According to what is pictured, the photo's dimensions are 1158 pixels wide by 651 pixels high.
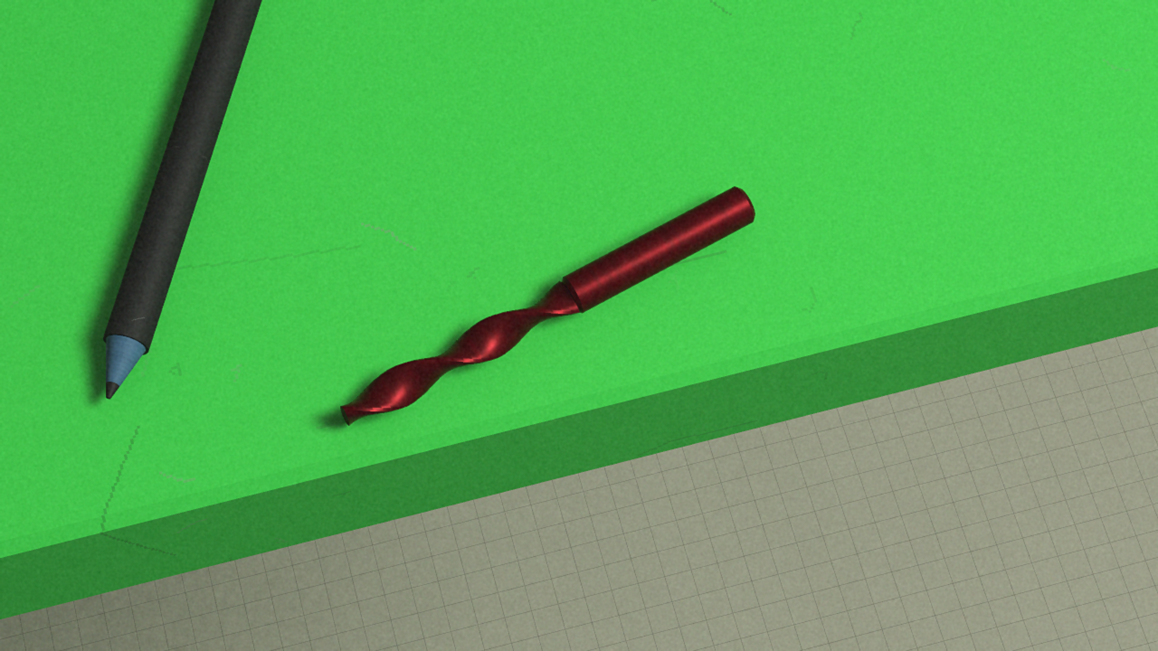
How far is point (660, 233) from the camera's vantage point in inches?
17.83

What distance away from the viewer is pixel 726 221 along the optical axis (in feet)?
1.491

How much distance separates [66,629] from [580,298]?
2.844ft

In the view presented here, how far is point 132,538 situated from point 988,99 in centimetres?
16.6

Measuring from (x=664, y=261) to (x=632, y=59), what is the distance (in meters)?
0.044

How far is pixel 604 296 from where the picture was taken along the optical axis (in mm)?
451

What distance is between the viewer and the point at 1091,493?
1.286 metres

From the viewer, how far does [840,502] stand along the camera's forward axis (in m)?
1.287

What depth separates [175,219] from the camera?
45.6 centimetres

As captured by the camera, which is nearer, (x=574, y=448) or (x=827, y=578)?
(x=574, y=448)

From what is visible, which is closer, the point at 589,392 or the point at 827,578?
the point at 589,392

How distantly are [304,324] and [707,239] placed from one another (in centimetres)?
7.0

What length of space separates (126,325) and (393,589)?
836 mm

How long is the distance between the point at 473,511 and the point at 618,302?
84.1 centimetres

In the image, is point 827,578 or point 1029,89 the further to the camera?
point 827,578

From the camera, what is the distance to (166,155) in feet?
1.515

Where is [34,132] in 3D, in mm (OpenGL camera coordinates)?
(-96, 34, -472)

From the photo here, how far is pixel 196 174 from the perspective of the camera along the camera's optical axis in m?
0.461

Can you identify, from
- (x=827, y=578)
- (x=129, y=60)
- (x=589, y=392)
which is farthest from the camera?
(x=827, y=578)

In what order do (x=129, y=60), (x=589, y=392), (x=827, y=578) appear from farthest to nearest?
(x=827, y=578)
(x=129, y=60)
(x=589, y=392)

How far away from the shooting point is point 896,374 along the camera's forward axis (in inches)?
18.50

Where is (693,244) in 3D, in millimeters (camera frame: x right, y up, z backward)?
(19, 14, -454)

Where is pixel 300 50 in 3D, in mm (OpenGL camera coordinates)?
(-50, 49, -478)
